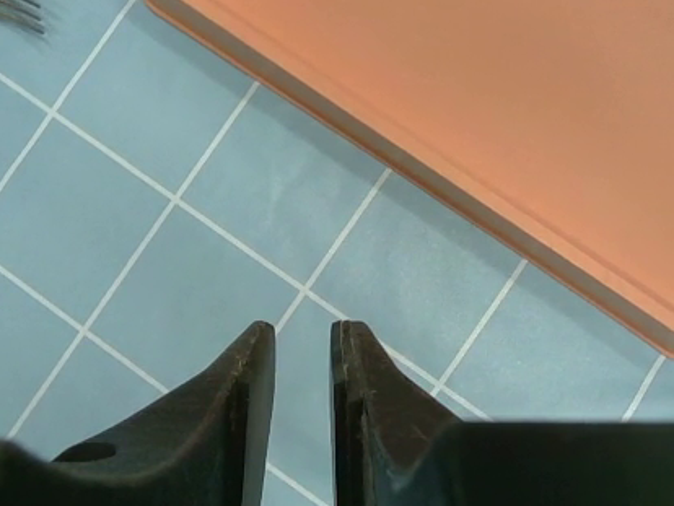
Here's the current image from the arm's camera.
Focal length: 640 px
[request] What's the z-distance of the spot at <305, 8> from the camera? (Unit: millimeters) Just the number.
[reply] 320
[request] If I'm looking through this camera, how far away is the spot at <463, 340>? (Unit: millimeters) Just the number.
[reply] 315
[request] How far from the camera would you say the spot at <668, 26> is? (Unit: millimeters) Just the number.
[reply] 310
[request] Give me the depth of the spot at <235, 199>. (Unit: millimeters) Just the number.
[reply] 327
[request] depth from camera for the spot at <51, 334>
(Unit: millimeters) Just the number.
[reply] 327
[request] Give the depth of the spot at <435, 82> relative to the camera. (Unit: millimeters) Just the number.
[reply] 314
